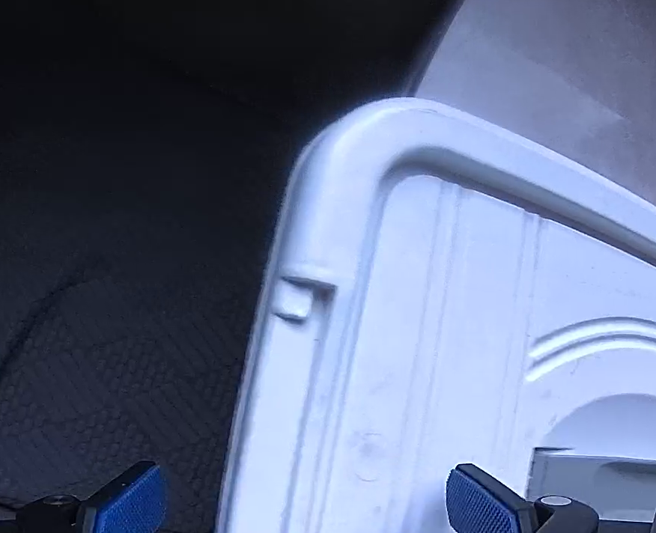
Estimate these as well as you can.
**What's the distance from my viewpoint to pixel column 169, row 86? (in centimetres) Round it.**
Maybe 54 centimetres.

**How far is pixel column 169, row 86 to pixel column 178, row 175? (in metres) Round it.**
Close to 0.10 metres.

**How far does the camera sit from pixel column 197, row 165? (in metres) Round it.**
About 0.54 metres from the camera.

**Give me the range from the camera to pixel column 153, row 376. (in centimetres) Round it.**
I'd estimate 48 centimetres.

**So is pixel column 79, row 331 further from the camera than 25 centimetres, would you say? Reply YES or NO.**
YES

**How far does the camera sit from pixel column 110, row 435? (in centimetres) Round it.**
Around 46 centimetres.

